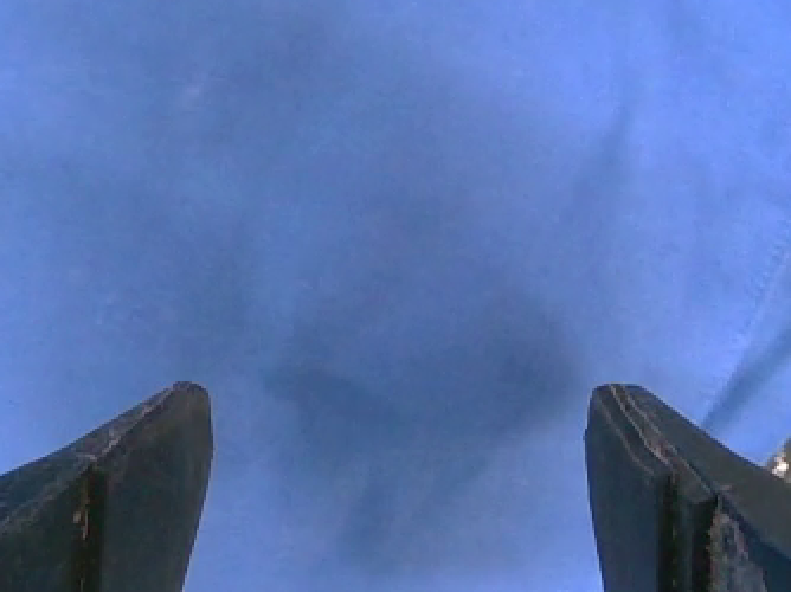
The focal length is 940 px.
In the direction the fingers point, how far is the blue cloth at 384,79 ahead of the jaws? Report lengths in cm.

5.5cm

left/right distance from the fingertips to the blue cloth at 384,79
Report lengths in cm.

left: 0.2cm

